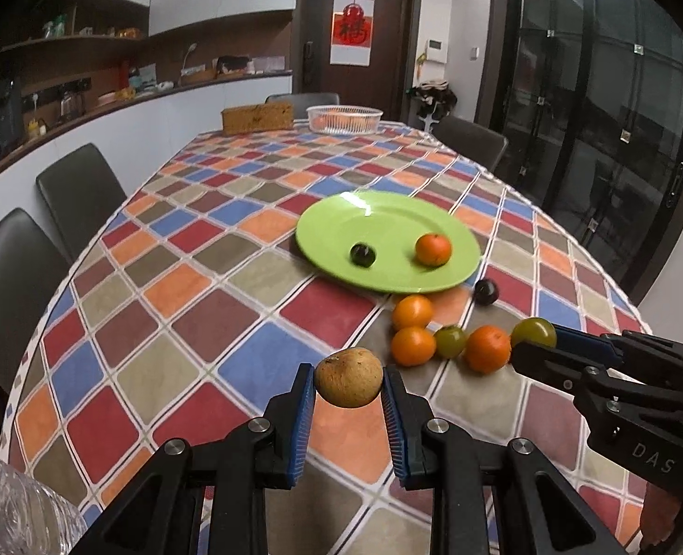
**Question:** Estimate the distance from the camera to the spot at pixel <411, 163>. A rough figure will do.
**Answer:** It's about 63 cm away.

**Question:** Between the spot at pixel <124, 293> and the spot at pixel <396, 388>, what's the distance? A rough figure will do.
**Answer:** Roughly 32 cm.

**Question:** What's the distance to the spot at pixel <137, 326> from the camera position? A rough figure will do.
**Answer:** It's 23 cm away.

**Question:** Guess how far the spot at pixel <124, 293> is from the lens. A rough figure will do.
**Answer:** I'd say 26 cm.

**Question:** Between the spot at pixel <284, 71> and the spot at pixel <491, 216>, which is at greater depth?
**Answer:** Looks like the spot at pixel <284, 71>.

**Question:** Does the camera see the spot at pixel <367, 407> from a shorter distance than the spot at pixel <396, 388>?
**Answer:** Nope

